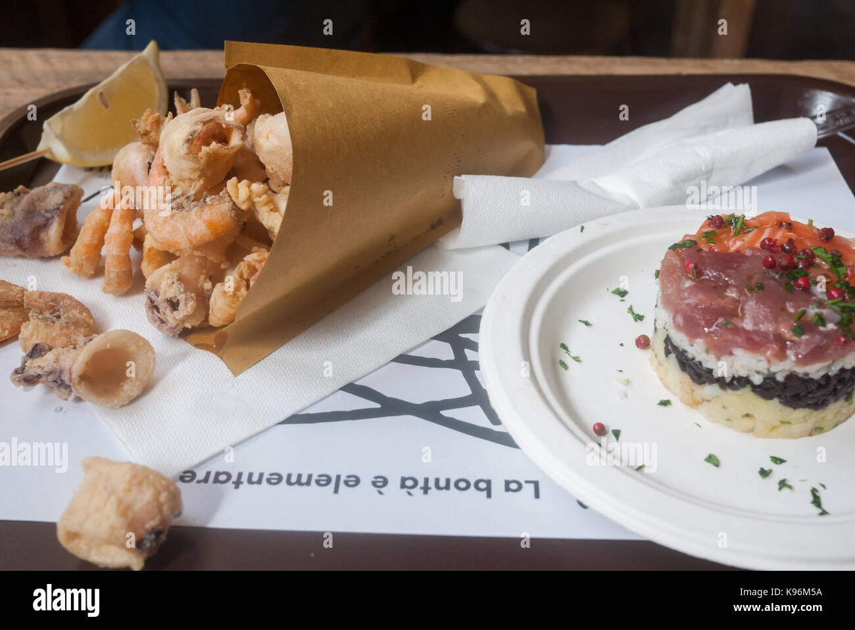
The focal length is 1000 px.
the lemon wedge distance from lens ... 493 mm.
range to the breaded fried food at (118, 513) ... 326 mm.
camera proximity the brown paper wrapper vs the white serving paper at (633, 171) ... The brown paper wrapper.
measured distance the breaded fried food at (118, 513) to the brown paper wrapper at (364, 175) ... 160 mm.
